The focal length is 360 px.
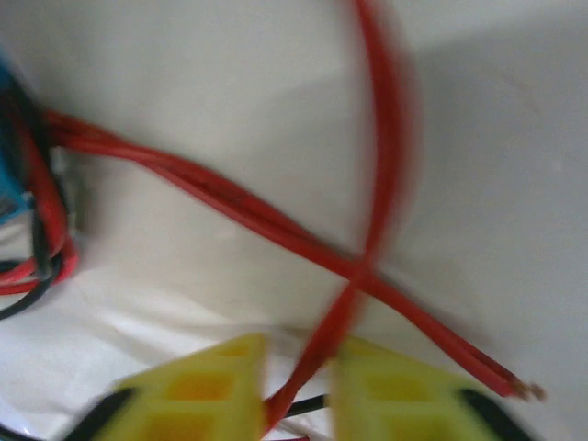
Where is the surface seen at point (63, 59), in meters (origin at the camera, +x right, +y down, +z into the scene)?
(-0.041, -0.029, 0.065)

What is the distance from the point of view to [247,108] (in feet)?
0.205

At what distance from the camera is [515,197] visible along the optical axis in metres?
0.061

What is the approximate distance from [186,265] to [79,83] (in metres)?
0.044

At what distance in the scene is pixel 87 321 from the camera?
0.110 meters

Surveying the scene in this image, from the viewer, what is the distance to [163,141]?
0.228ft

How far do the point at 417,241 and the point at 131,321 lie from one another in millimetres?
83

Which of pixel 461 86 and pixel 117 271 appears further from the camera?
pixel 117 271

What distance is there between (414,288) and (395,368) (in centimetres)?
1.7

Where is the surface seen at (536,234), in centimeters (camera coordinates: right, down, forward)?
(4.3, 0.3, 6.4)

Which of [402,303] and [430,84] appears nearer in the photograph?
[430,84]

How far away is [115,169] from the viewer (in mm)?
76

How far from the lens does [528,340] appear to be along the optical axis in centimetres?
7.7

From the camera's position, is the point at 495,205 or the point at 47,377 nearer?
the point at 495,205

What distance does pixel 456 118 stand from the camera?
0.184 feet

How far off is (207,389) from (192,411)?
0.015m

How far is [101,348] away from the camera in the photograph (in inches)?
4.63
